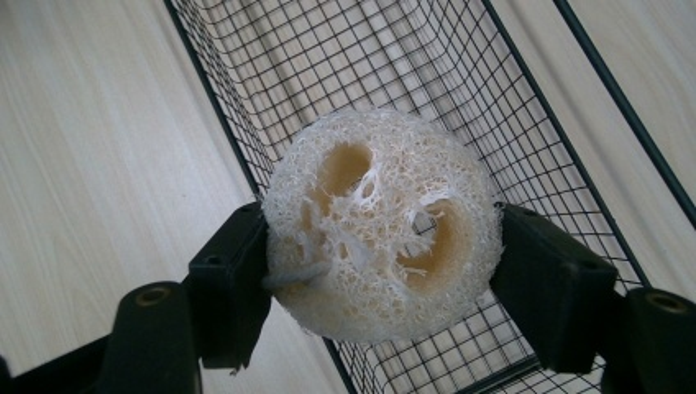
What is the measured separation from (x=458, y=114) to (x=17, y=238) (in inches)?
13.27

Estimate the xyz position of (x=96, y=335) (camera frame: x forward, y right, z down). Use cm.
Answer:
(25.6, -18.1, 10.0)

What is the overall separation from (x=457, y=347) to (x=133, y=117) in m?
0.285

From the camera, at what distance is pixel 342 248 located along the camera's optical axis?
0.240 feet

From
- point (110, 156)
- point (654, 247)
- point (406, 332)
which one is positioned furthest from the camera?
point (110, 156)

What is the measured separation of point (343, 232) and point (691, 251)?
0.919ft

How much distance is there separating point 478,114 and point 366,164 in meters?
0.201

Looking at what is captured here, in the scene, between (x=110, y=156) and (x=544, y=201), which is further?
(x=110, y=156)

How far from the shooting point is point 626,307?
0.062 metres

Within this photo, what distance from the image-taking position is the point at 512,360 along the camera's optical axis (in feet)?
0.776

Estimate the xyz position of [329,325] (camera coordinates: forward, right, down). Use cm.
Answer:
(7.4, -0.4, 2.7)

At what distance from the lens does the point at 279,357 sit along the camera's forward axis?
0.247m

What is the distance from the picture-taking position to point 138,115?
0.266 m

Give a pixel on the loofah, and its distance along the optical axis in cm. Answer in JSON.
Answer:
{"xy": [381, 224], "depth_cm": 7.4}

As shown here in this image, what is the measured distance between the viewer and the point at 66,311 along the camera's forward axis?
0.258m

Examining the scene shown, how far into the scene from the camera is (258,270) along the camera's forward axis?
0.076 meters

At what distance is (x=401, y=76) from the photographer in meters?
0.254

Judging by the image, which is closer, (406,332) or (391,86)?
(406,332)
